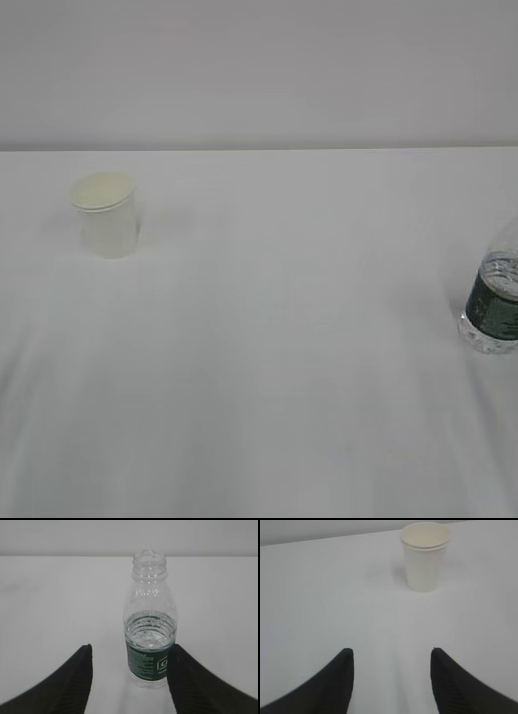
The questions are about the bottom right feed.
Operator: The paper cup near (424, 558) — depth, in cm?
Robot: Its depth is about 27.5 cm.
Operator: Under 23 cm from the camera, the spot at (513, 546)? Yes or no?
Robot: No
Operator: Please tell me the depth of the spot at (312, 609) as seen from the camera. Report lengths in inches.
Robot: I'd estimate 12.4 in.
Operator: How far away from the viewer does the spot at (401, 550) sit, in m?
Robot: Roughly 0.424 m from the viewpoint.
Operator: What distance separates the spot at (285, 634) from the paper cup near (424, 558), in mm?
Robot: I'd say 223 mm.
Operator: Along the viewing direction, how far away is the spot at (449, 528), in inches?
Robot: Looks like 19.0 in.
